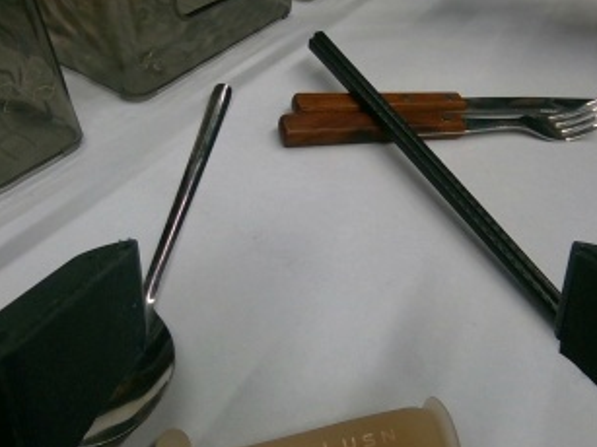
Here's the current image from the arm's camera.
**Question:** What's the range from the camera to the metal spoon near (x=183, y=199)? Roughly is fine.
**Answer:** 18 centimeters

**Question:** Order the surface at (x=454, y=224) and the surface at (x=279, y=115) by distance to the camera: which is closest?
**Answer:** the surface at (x=454, y=224)

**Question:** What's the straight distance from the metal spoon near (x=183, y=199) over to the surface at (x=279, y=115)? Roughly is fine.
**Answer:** 7 centimeters

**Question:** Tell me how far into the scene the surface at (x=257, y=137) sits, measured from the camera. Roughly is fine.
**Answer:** 21 centimeters

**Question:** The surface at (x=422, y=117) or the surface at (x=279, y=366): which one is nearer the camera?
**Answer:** the surface at (x=279, y=366)

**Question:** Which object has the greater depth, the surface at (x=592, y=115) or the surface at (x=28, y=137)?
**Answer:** the surface at (x=592, y=115)

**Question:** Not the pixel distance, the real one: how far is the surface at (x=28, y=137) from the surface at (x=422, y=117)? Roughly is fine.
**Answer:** 18 centimeters

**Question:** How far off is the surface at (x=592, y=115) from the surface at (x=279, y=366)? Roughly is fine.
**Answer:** 23 centimeters

